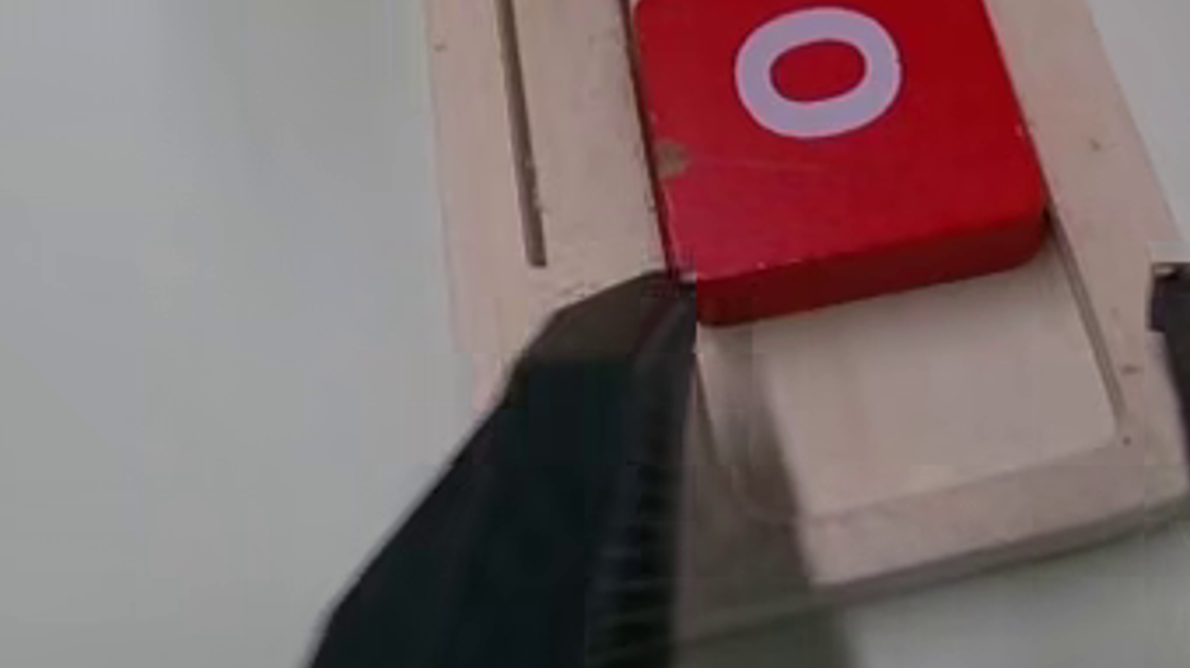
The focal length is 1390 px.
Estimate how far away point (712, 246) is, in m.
0.11
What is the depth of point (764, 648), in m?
0.11
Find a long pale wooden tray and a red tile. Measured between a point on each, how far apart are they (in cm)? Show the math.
Long pale wooden tray: at (960, 428), depth ≈ 11.2 cm
Red tile: at (834, 131), depth ≈ 11.7 cm
Difference in the image plane ≈ 2.6 cm
Depth difference = 11.7 - 11.2 = 0.5 cm
Total distance = √(difference in the image plane² + depth difference²) = √(2.6² + 0.5²) = 2.6 cm
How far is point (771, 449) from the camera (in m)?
0.11
